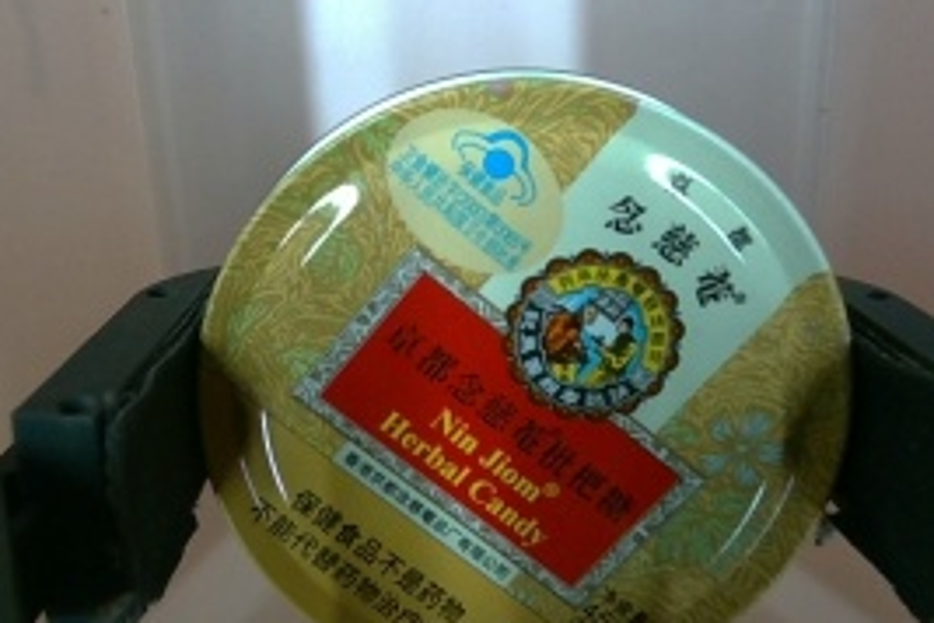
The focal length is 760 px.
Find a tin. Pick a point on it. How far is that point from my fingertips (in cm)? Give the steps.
Where the fingertips would meet: at (496, 309), depth ≈ 11.2 cm
Tin: at (529, 372), depth ≈ 6.9 cm
Forward = object depth − fingertip depth = 6.9 − 11.2 = -4.3 cm
Right of the fingertips ≈ 0.0 cm
Down from the fingertips ≈ 0.3 cm
Straight-line distance = √(forward² + right² + down²) = √((-4.3)² + 0.0² + 0.3²) = 4.3 cm
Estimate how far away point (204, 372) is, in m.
0.07
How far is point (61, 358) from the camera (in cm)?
17.4
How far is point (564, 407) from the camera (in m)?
0.07
